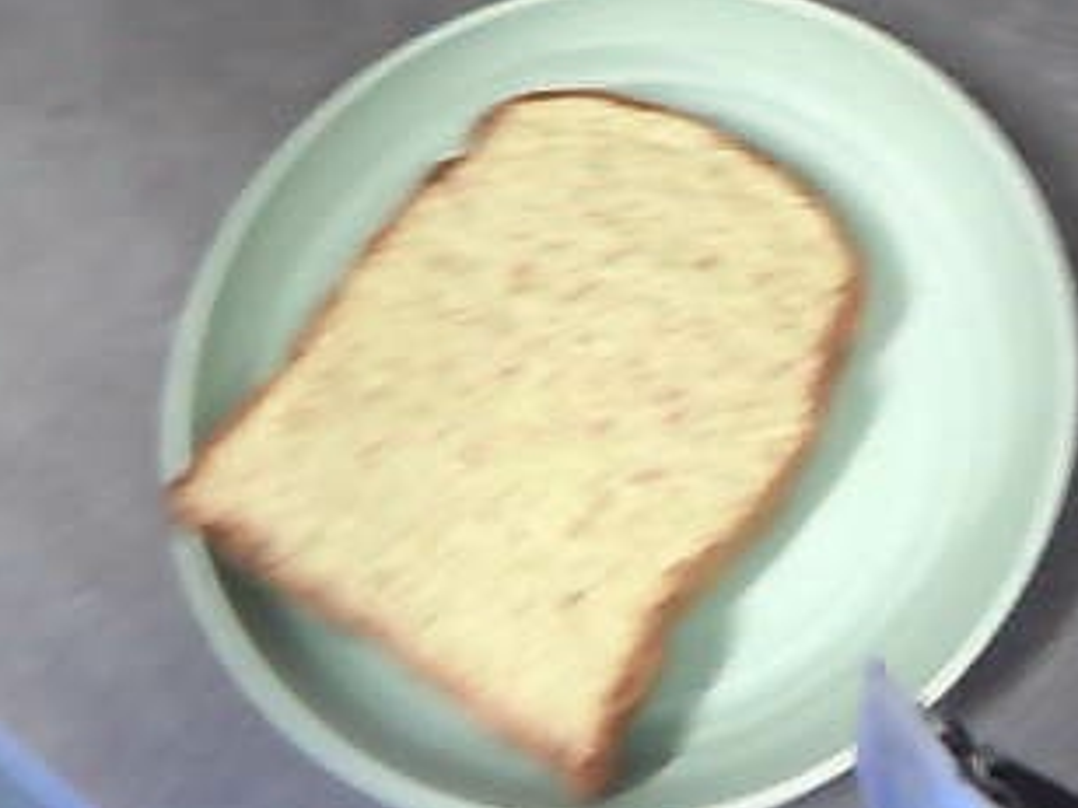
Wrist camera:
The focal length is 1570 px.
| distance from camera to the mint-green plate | 325 mm |
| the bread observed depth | 341 mm |
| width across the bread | 109 mm |
